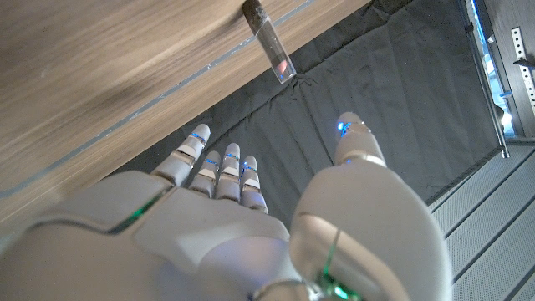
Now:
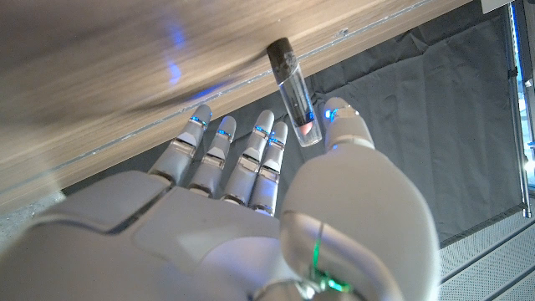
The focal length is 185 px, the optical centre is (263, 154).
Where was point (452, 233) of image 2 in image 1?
[443, 185]
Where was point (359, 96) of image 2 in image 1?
[336, 71]
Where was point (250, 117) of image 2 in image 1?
[238, 106]
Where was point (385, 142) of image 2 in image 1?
[367, 110]
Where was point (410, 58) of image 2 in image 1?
[376, 29]
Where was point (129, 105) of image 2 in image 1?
[140, 65]
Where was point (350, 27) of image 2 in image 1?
out of view
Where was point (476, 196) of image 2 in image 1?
[457, 146]
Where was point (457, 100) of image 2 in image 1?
[425, 60]
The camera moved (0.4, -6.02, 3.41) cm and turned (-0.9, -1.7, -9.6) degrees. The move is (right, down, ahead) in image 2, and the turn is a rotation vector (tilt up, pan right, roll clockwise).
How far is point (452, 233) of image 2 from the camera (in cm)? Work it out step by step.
Match in image 1: (443, 185)
Lens distortion: small, but non-square pixels can throw off triangulation
Estimated depth ≈ 78.5 cm
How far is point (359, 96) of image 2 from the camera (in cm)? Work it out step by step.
Match in image 1: (336, 71)
Lens distortion: small, but non-square pixels can throw off triangulation
Estimated depth ≈ 63.2 cm
